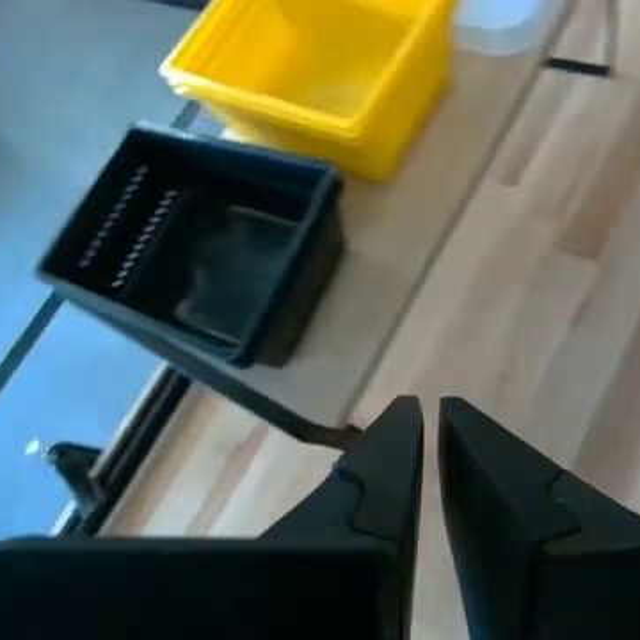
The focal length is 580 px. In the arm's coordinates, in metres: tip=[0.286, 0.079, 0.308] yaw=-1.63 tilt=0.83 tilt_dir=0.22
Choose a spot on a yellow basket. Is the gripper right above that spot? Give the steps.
Yellow basket: pixel (320, 72)
Going straight down, the gripper lands at: (544, 549)
Error right in the image ≈ -0.106 m
Error up in the image ≈ 0.298 m
Image right, in the arm's axes = (cos(yaw), sin(yaw)) = (cos(-1.63), sin(-1.63)) = (-0.059, -0.998)
Image up, in the arm's axes = (-sin(yaw), cos(yaw)) = (0.998, -0.059)
Move = error right × image right + error up × image up = -0.106 × (-0.059, -0.998) + 0.298 × (0.998, -0.059) = (0.304, 0.088) m
Goal = tip + move = (0.286, 0.079) + (0.304, 0.088) = (0.590, 0.167) m
Length of the move = √(0.304² + 0.088²) = 0.316 m
Lined up (within 0.02 m)? 0.316 ≥ 0.02, so no
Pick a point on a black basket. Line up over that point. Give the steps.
Black basket: pixel (198, 240)
Going straight down, the gripper lands at: (544, 549)
Error right in the image ≈ -0.201 m
Error up in the image ≈ 0.192 m
Image right, in the arm's axes = (cos(yaw), sin(yaw)) = (cos(-1.63), sin(-1.63)) = (-0.059, -0.998)
Image up, in the arm's axes = (-sin(yaw), cos(yaw)) = (0.998, -0.059)
Move = error right × image right + error up × image up = -0.201 × (-0.059, -0.998) + 0.192 × (0.998, -0.059) = (0.203, 0.189) m
Goal = tip + move = (0.286, 0.079) + (0.203, 0.189) = (0.489, 0.268) m
Length of the move = √(0.203² + 0.189²) = 0.277 m
Already lined up (within 0.02 m)? 0.277 ≥ 0.02, so no
